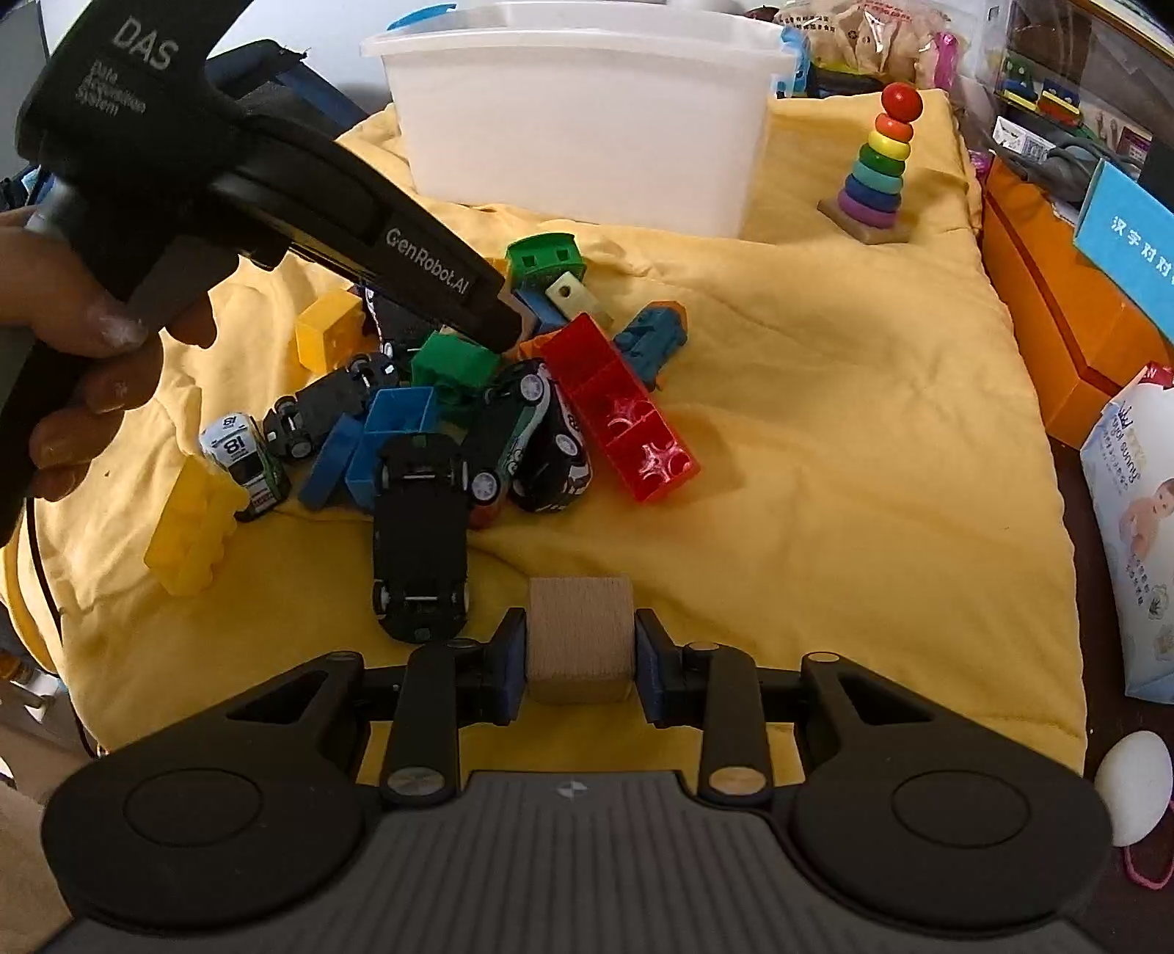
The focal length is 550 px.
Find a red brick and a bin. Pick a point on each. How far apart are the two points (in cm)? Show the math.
Red brick: at (623, 419), depth ≈ 18.7 cm
Bin: at (580, 133), depth ≈ 26.6 cm
Difference in the image plane ≈ 18.3 cm
Depth difference = 26.6 - 18.7 = 7.9 cm
Total distance = √(difference in the image plane² + depth difference²) = √(18.3² + 7.9²) = 19.9 cm
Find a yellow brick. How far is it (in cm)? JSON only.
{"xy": [194, 536], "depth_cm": 16.7}
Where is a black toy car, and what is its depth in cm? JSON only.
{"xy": [418, 544], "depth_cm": 15.8}
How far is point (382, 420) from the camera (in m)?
0.194
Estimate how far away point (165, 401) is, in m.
0.228
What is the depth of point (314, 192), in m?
0.090
